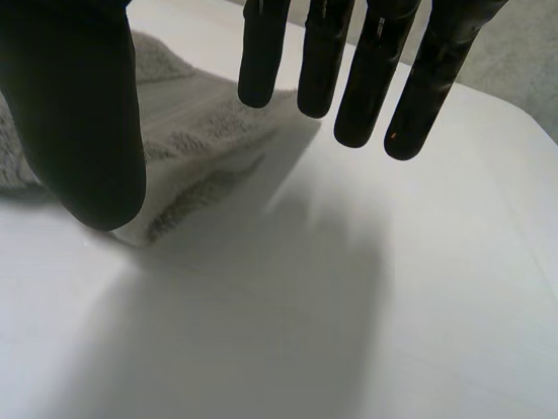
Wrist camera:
Q1. Does the spot at pixel (449, 231) fall at a range of less than 130 mm from the camera?
A1. no

Q2. How far back from the lens is the spot at pixel (276, 302)?
A2. ~159 mm

Q3. The spot at pixel (53, 346) or the spot at pixel (436, 225), which one's closer?
A3. the spot at pixel (53, 346)

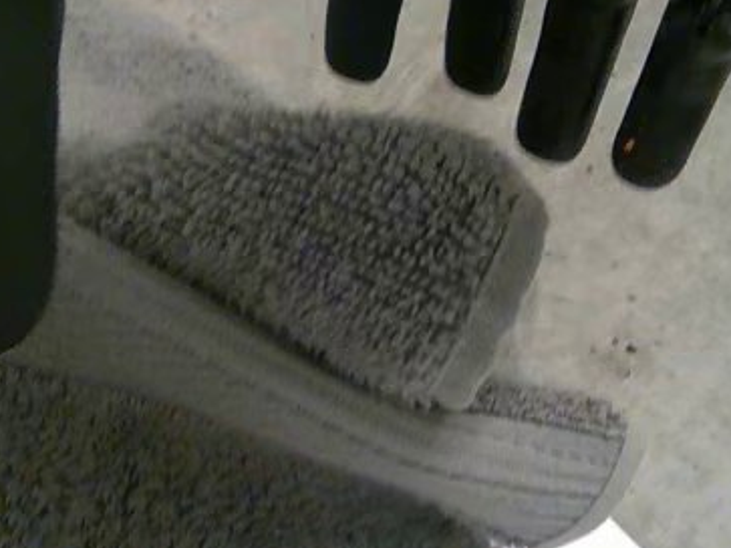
Q4. Does the spot at pixel (401, 83) fall at a range of less than 700 mm from the camera?
A4. yes

Q5. How far back from the lens is the spot at pixel (719, 168)?
A5. ~447 mm

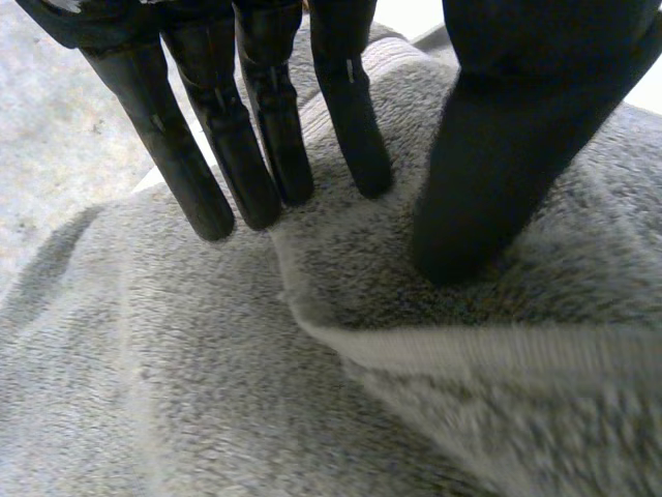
Q6. Does the spot at pixel (83, 182) fall at a range of less than 300 mm from the camera?
A6. no

Q7. How far back from the lens is the spot at pixel (43, 83)?
A7. ~628 mm

